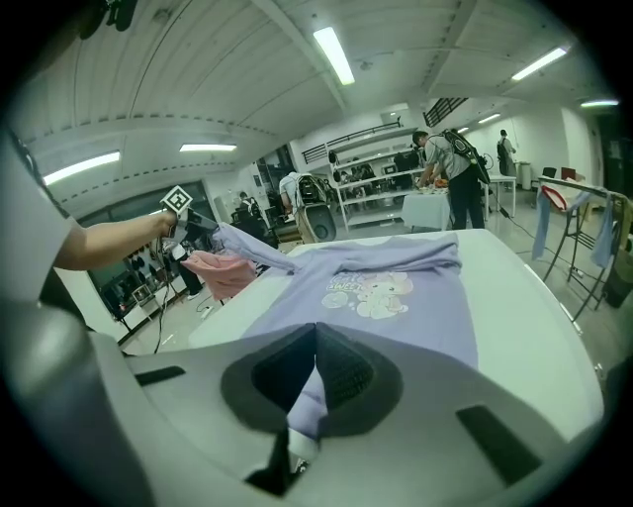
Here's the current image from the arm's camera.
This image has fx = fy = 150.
point (x=381, y=250) distance to camera - 0.44 m.
camera depth of point (x=208, y=203) - 3.81 m.
depth diff point (x=404, y=182) - point (x=355, y=268) - 2.66 m.
z offset point (x=405, y=163) from point (x=203, y=277) - 1.09 m.
depth of point (x=409, y=152) - 2.26 m.
